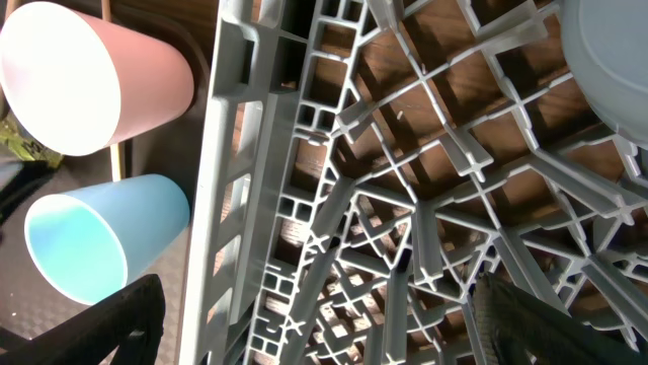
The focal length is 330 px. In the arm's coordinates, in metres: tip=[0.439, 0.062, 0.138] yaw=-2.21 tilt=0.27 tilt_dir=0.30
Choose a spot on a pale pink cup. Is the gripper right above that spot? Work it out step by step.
Pale pink cup: at (97, 80)
Spot straight below the gripper: (365, 183)
Gap right in the picture ≈ -0.133 m
Gap up in the picture ≈ 0.063 m
Picture right, in the arm's axes = (cos(yaw), sin(yaw)) = (cos(-2.21), sin(-2.21)) = (-0.597, -0.803)
Picture up, in the arm's axes = (-sin(yaw), cos(yaw)) = (0.803, -0.597)
Move = gap right × picture right + gap up × picture up = -0.133 × (-0.597, -0.803) + 0.063 × (0.803, -0.597) = (0.130, 0.069) m
Target = tip + move = (0.439, 0.062) + (0.130, 0.069) = (0.569, 0.131) m
Length of the move = √(0.130² + 0.069²) = 0.147 m
Lined up (within 0.02 m)? 0.147 ≥ 0.02, so no
